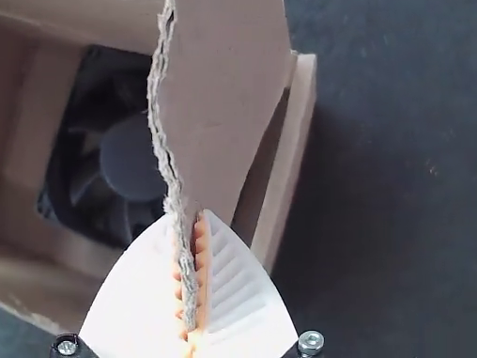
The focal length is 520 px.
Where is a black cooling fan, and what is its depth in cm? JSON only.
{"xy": [104, 189], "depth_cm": 25.8}
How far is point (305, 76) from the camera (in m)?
0.174
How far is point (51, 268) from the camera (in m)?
0.269
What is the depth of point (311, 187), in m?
0.255
